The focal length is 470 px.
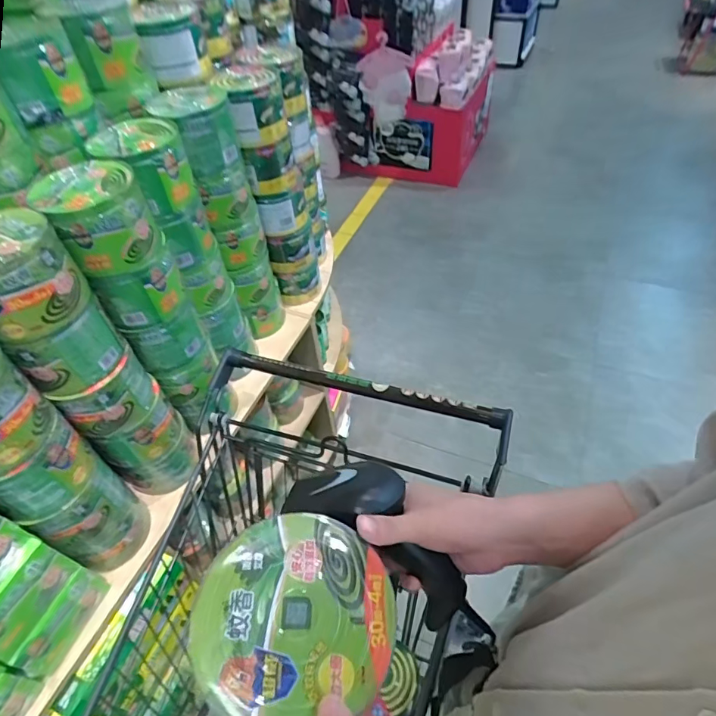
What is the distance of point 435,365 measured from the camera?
2.099m

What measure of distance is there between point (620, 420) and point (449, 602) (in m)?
1.763

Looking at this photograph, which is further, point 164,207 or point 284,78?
point 284,78

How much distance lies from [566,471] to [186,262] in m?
1.575

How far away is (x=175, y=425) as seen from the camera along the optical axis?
2.818 feet

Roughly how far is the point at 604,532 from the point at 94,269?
66.6 cm

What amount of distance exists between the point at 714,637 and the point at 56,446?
69.3 centimetres

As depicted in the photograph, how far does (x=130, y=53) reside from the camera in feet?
2.460

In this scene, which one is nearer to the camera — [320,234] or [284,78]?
[284,78]

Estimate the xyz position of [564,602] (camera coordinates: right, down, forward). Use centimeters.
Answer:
(15.0, 17.7, 33.9)

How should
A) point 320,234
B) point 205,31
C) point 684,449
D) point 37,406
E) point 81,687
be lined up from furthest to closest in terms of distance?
point 684,449
point 320,234
point 205,31
point 81,687
point 37,406

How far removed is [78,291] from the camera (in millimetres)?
592

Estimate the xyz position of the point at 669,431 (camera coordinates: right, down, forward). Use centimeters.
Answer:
(121.2, 28.4, 181.4)

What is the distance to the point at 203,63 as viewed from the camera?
869 mm

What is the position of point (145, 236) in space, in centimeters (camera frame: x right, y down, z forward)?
(-29.6, -16.9, 65.0)

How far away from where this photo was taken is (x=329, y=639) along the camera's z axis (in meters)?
0.308

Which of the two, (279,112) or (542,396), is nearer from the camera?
(279,112)

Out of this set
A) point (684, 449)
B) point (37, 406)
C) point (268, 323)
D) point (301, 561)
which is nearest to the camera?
point (301, 561)

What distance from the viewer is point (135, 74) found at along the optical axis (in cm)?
76.7

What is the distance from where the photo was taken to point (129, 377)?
0.706 m

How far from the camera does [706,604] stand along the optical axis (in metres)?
0.225

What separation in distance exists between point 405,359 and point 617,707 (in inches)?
73.39

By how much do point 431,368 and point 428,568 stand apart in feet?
5.712
